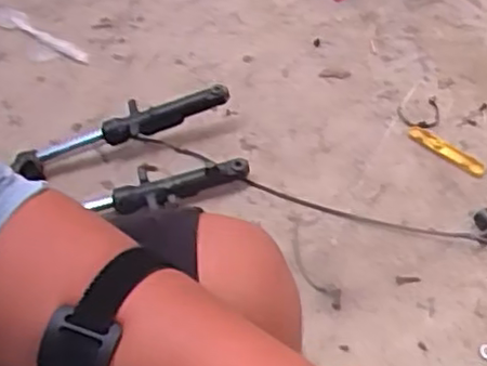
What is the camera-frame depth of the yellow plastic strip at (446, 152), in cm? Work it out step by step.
Edges: (408, 127), (484, 174)
Real size across the view ≈ 15.0 cm
Size in the image = √((484 - 408)² + (174 - 127)²) = 89 px
Focal length ≈ 710 px
Depth = focal length × real size / size in the image = 710 × 15.0 / 89 = 119.7 cm
